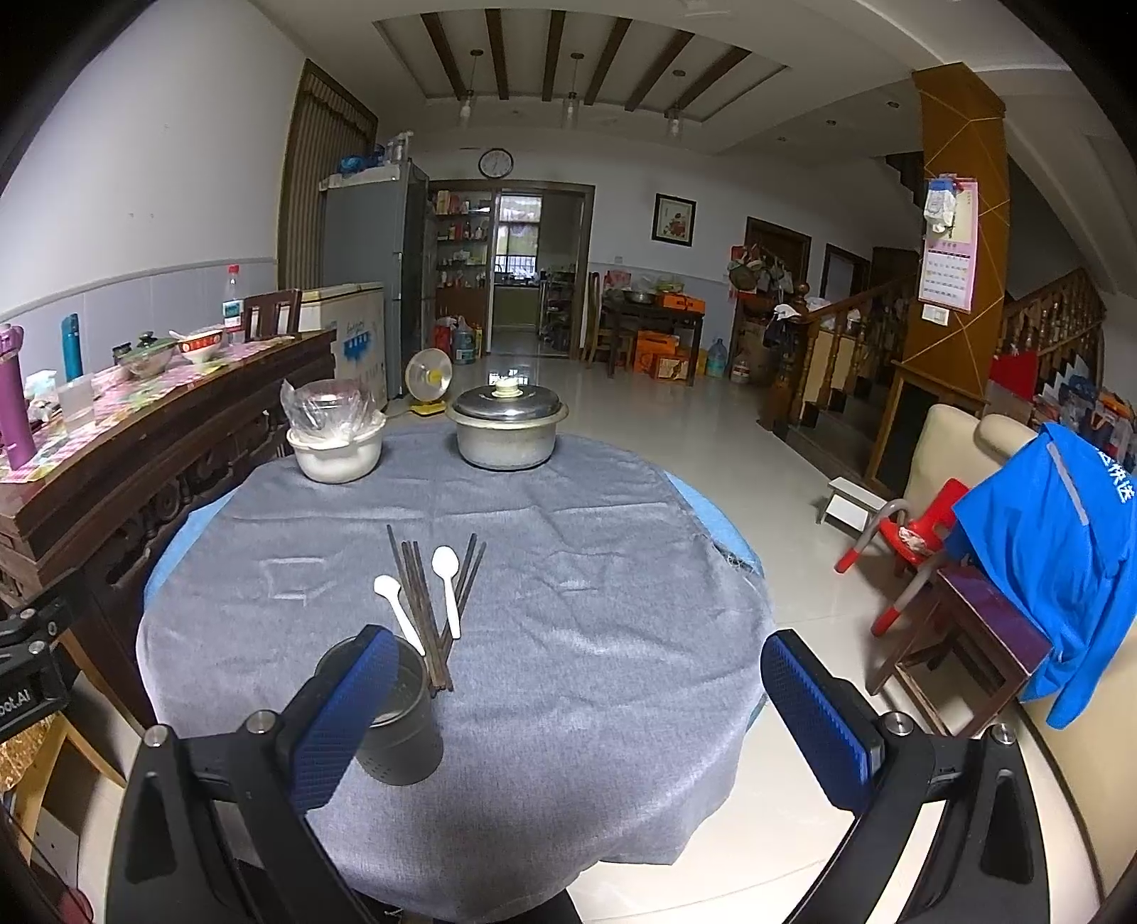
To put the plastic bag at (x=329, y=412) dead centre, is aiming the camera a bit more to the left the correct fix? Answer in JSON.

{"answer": "yes"}

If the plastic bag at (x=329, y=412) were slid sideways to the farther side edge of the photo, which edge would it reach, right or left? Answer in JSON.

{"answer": "right"}

